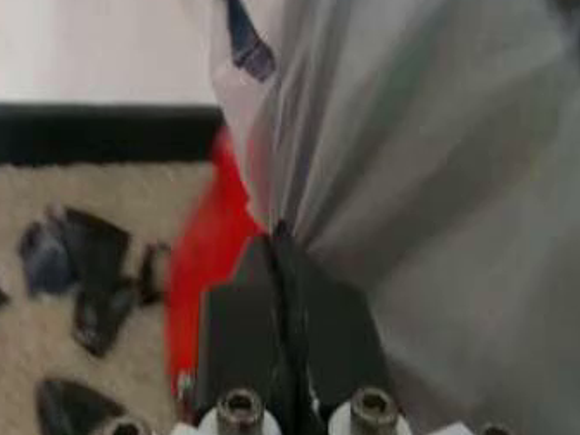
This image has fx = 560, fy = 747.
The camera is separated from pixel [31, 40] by 16 in.
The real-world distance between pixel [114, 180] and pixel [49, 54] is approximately 4 in.
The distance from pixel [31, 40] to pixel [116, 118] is 3 in.
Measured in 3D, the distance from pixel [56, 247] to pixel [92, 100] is 4 in.
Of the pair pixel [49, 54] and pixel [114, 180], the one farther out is pixel [114, 180].
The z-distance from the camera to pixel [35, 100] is 17 in.
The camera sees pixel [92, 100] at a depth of 18 in.
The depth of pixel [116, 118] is 19 in.
